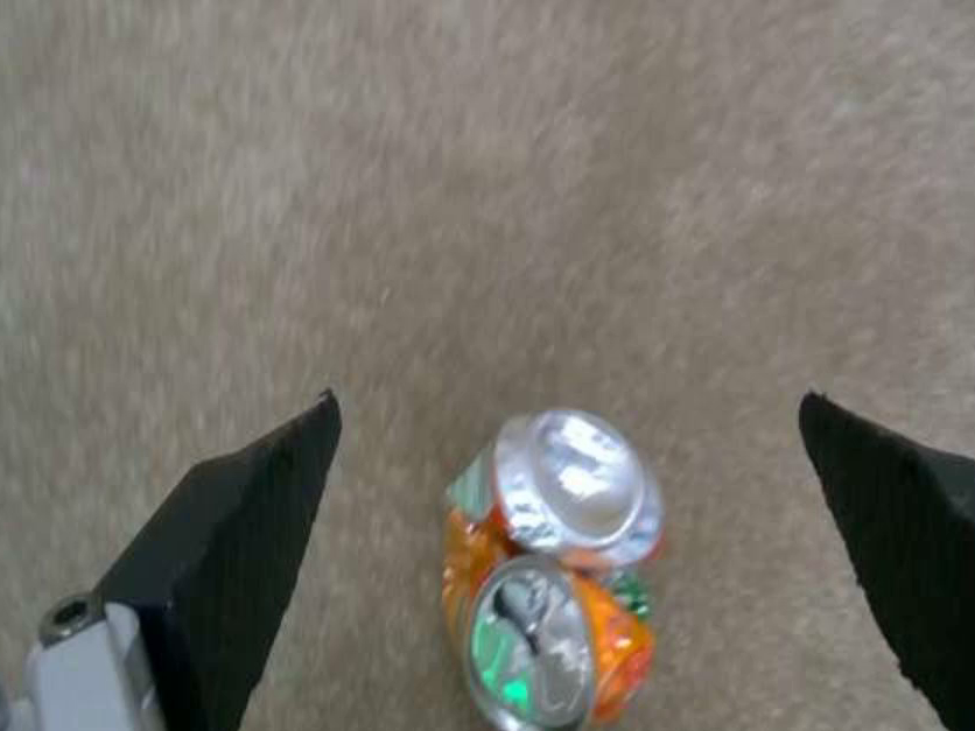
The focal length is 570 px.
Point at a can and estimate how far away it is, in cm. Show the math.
Position in the image: (554, 656)
Edges: (472, 602), (622, 708)
Size in pixels = √((622 - 472)² + (708 - 602)²) = 184 px
True size ≈ 5.7 cm
Depth = focal length · true size / size in pixels = 570 · 5.7 / 184 = 17.7 cm
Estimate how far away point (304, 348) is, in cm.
25.6
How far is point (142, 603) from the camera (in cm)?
7.1
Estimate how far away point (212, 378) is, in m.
0.25
